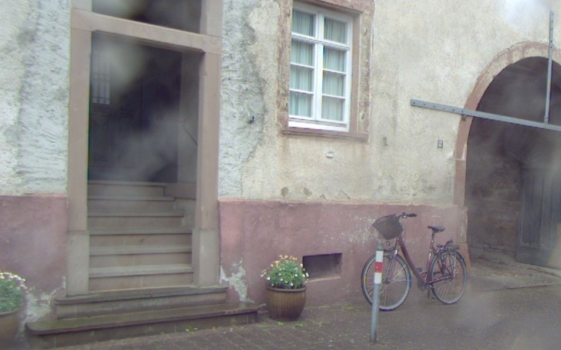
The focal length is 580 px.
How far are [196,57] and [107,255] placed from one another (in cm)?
219

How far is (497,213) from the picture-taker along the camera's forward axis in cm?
1225

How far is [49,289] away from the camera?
17.7 feet

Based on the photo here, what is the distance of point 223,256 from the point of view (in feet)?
20.7

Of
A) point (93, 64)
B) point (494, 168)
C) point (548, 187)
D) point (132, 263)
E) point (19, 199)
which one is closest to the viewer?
point (19, 199)

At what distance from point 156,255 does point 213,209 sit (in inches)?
32.3

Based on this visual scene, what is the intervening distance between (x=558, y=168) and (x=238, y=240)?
7.42m

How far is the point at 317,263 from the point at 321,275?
0.99 feet

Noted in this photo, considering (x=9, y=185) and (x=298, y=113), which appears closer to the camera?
(x=9, y=185)

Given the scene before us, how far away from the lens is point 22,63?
17.9 feet

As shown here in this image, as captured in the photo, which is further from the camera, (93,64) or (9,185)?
(93,64)

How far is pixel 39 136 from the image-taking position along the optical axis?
216 inches

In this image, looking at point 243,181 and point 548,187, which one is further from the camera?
point 548,187

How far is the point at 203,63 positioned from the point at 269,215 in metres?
1.72

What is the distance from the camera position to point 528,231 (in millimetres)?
11321

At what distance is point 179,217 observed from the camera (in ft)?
23.7

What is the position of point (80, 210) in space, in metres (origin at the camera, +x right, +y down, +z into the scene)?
(-2.17, 0.38, 6.66)

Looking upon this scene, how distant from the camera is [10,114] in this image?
5.40m

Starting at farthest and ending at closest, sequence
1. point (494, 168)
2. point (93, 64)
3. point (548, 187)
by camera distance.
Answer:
1. point (494, 168)
2. point (548, 187)
3. point (93, 64)

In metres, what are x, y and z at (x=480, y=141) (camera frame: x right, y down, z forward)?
(4.51, -0.73, 12.73)

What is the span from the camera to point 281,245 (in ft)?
21.8

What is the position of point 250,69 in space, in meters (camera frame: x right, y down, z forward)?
(-0.31, -1.12, 6.55)

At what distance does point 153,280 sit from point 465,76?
5182mm
